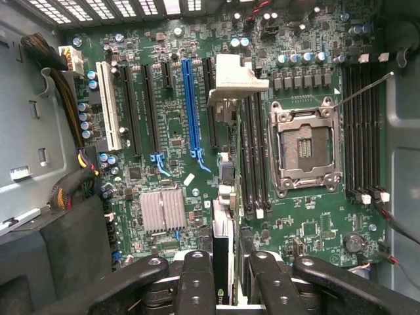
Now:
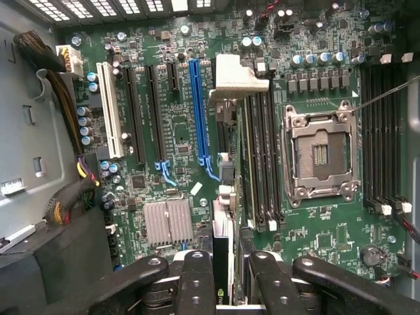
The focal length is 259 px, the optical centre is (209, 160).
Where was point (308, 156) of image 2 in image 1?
[293, 149]
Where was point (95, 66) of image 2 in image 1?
[95, 65]
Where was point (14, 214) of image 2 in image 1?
[22, 197]
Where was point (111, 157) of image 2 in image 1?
[109, 149]
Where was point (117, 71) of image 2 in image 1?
[115, 69]
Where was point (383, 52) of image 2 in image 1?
[362, 52]
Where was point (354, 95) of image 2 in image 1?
[336, 92]
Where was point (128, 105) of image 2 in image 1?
[126, 101]
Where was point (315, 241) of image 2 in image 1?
[301, 229]
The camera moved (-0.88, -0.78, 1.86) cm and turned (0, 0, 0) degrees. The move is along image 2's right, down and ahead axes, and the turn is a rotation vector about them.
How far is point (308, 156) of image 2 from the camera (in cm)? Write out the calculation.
Match in image 1: (293, 149)
Lens distortion: small
Without the rotation = (293, 149) rotated by (0, 0, 0) degrees = (293, 149)
Shift in x = 293 − 308 = -15 px
Pixels from centre = 293 − 209 = 84 px
Depth = (focal length × move right − pixels from centre × move ahead) / shift = (259 × (-0.88) − 84 × 1.86) / (-15) = (-227.92 − 156.24) / (-15) = -384.16 / (-15) = 25.6 cm
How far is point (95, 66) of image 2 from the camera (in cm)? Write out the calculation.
Match in image 1: (95, 65)
Lens distortion: small
Without the rotation = (95, 65) rotated by (0, 0, 0) degrees = (95, 65)
Shift in y = 65 − 66 = -1 px, too small to triangulate
Estimated depth ≈ 23.9 cm
